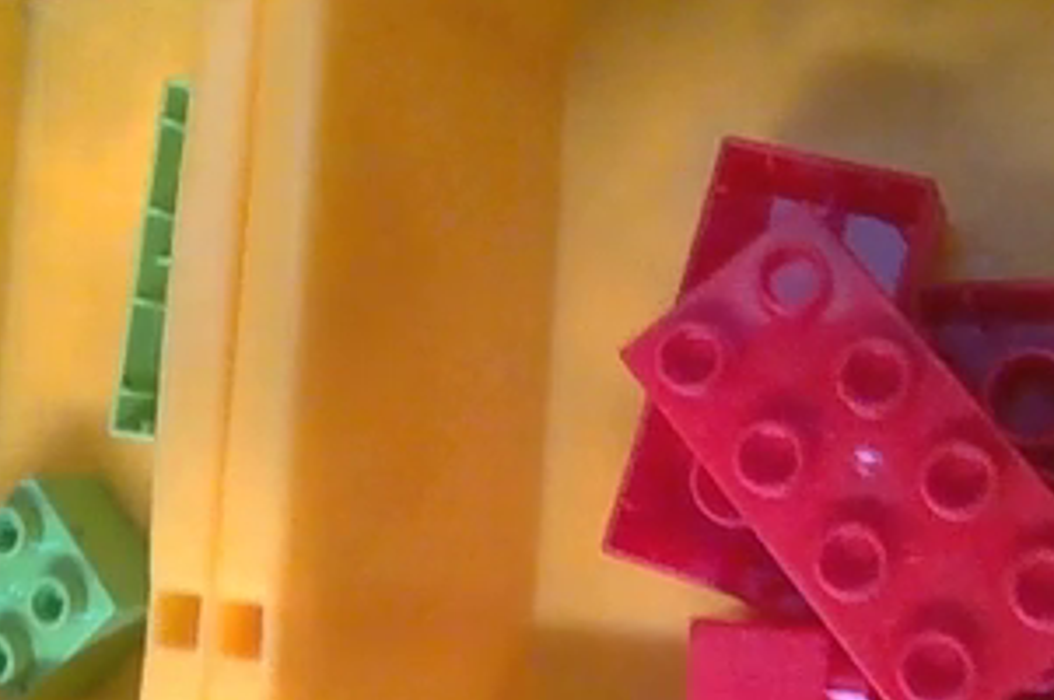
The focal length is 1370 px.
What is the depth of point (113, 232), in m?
0.27
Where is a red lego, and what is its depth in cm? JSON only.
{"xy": [905, 516], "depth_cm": 16.5}
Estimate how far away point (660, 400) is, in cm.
17.5
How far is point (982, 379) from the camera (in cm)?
18.3
